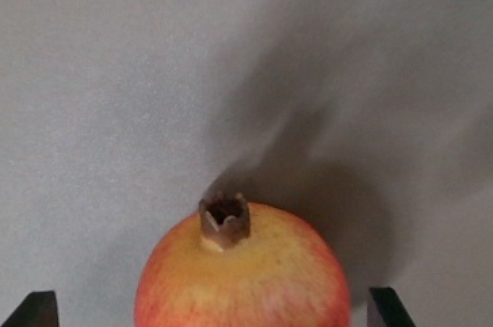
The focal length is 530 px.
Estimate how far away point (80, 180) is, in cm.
22.1
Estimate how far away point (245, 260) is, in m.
0.160
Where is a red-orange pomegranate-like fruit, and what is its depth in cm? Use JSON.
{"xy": [243, 303], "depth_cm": 15.2}
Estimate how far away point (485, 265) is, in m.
0.198
